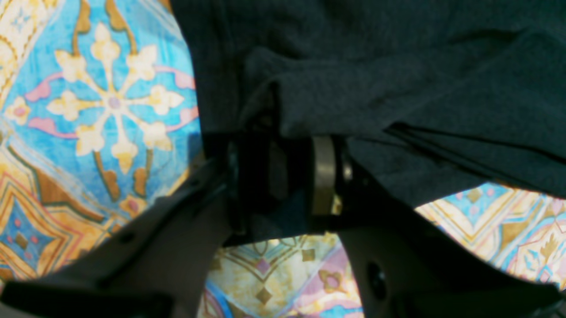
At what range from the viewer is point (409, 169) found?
11.7 cm

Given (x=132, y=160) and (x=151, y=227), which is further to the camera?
(x=132, y=160)

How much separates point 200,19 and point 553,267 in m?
0.24

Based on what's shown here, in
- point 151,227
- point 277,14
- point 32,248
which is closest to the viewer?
point 151,227

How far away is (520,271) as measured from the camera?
14.0cm

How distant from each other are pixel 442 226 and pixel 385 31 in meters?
0.11

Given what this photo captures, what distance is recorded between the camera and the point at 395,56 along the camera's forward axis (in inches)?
4.37

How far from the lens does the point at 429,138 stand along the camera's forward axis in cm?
11.4

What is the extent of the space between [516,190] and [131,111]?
0.20 m

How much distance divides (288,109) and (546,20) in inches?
5.06

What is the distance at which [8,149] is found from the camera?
0.11 m

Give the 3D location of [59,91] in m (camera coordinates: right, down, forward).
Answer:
(-0.107, -0.033, 0.111)

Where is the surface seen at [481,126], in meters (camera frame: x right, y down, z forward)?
(0.093, -0.017, 0.115)

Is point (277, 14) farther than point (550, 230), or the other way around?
point (550, 230)

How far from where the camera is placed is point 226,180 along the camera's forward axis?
0.284 feet

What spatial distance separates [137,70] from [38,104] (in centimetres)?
5.0

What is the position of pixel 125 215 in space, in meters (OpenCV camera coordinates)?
(-0.082, 0.028, 0.121)

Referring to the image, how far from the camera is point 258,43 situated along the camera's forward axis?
10.7 cm

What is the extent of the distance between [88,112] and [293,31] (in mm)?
104

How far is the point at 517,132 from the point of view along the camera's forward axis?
0.12 metres

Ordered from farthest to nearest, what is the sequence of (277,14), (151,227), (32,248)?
1. (32,248)
2. (277,14)
3. (151,227)

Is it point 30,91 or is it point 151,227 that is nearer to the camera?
point 151,227

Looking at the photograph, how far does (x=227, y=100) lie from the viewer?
0.353 feet
